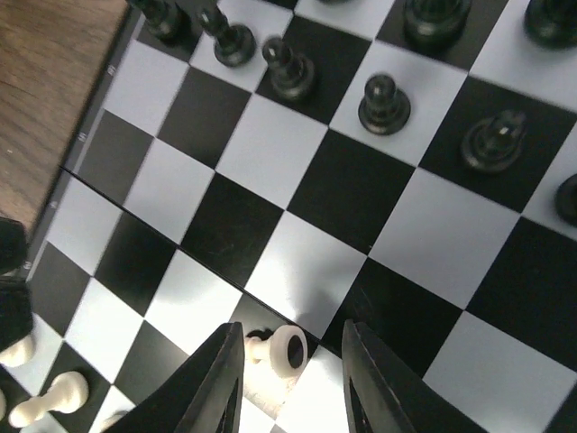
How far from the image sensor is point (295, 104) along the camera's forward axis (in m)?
0.12

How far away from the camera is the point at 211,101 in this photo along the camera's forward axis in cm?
13.4

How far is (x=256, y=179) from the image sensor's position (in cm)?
12.6

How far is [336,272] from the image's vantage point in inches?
4.52

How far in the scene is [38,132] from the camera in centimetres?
18.6

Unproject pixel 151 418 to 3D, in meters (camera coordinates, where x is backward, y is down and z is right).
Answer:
(-0.052, 0.030, -0.020)

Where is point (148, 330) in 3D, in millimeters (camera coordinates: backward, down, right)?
(-137, 45, -54)

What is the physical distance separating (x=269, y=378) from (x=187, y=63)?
122 millimetres

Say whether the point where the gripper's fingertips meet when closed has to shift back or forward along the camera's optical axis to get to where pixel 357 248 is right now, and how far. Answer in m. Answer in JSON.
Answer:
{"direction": "forward", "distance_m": 0.018}

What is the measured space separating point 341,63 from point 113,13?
0.13 meters

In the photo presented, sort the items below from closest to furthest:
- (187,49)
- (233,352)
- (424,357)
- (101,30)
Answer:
(233,352) → (424,357) → (187,49) → (101,30)

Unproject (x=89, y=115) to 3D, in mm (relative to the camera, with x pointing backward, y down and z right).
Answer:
(-153, -44, -87)

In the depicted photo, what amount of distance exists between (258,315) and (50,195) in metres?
0.11

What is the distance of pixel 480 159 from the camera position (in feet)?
0.32

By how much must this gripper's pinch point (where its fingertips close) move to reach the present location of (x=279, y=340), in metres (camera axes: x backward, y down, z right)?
(-0.012, 0.003, -0.004)

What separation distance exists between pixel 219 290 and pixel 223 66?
0.08 metres

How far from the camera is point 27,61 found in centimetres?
19.2

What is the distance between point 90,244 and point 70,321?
1.37 inches

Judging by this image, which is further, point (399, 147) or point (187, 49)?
point (187, 49)

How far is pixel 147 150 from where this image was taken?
142 mm

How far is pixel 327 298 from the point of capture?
0.12m

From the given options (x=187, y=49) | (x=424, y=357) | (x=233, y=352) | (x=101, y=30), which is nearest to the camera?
(x=233, y=352)

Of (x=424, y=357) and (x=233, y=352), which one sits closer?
(x=233, y=352)

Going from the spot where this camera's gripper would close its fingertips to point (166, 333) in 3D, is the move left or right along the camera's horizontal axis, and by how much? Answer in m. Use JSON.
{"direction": "left", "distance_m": 0.048}

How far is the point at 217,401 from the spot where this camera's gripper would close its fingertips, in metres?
0.03

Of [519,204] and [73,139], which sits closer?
[519,204]

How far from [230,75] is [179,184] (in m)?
0.05
